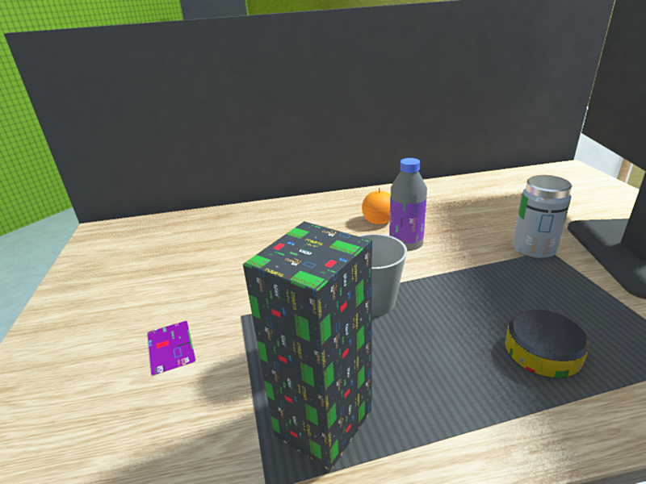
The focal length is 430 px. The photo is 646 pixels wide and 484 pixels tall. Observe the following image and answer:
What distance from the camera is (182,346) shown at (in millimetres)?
558

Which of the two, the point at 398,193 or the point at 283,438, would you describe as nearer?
the point at 283,438

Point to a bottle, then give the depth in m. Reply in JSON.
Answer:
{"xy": [408, 206], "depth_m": 0.684}

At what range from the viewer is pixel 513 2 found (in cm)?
85.0

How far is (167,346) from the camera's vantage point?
0.560 metres

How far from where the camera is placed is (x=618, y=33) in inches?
28.37

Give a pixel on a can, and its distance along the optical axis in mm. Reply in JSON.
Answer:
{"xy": [547, 343], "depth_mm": 479}

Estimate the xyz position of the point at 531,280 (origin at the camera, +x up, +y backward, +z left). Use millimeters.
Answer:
(-57, -637, -312)

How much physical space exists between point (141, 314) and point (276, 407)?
0.313m

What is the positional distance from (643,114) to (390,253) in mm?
468

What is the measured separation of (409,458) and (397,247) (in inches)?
10.62

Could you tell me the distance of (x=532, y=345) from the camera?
1.567 ft

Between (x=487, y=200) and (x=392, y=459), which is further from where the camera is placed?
(x=487, y=200)

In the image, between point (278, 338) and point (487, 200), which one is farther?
point (487, 200)

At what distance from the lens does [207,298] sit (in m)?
0.646

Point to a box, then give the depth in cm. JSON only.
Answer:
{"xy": [314, 336], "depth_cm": 31.8}

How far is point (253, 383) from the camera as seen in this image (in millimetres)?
498

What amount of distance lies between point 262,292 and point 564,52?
93.4 centimetres

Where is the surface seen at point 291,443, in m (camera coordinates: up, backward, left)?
(-0.200, -0.423, 0.032)

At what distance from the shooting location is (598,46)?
927 millimetres

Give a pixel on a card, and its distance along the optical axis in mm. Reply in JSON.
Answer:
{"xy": [170, 348], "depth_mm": 557}
